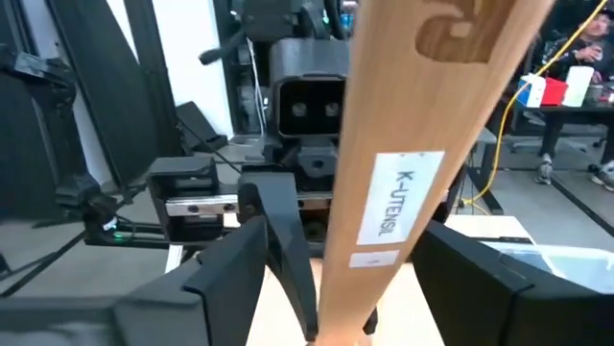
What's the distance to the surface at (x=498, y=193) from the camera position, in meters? About 2.584 m
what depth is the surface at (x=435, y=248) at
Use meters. About 0.086 m
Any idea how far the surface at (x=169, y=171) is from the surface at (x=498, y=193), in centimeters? About 292.1 cm
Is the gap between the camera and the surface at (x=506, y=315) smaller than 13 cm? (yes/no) Yes
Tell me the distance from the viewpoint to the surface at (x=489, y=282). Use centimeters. About 6.4 cm
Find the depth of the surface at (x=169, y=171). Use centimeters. About 16.4 cm
